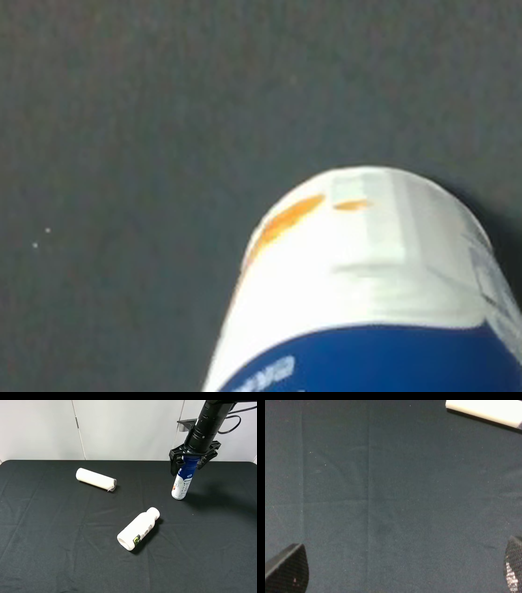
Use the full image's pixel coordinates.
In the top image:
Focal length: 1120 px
I'd like the distance from the camera to the spot at pixel (379, 100). [cm]
22.4 cm
What is the Euclidean distance between the spot at pixel (227, 207) and the spot at pixel (379, 100) (cm)?
3.7 cm
Along the viewing direction, how far away is the spot at pixel (509, 59) (cm)?
22.1 cm
What's the camera's distance to the spot at pixel (187, 387) (cm)?
23.9 cm
Could you work out the distance between the spot at pixel (187, 387) and the spot at pixel (509, 59) (cm)?
9.5 cm
